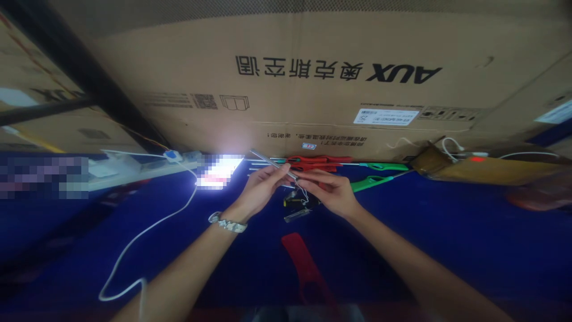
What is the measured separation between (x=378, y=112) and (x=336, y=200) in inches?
11.77

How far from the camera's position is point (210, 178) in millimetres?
400

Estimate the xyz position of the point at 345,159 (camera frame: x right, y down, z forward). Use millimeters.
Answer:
(183, -8, 482)

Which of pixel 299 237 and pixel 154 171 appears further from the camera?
pixel 154 171

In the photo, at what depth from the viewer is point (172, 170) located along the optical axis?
374mm

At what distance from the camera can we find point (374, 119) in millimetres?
359

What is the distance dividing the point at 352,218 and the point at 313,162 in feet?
0.789

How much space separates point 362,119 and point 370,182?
228 millimetres

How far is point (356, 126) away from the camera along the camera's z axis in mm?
380

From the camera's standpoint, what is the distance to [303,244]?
264 mm

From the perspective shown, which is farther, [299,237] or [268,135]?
[268,135]

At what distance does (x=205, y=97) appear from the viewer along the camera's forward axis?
12.41 inches

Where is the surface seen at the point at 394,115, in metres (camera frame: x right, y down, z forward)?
(0.255, -0.148, 0.352)

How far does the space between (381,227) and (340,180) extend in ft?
0.378

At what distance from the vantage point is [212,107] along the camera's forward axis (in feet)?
1.097

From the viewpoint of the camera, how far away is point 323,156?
1.551 feet

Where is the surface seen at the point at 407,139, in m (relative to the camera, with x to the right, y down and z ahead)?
(0.340, -0.083, 0.420)

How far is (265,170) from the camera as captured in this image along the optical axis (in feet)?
0.900

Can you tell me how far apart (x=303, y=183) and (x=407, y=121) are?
1.160 ft

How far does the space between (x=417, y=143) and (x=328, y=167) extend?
11.46 inches
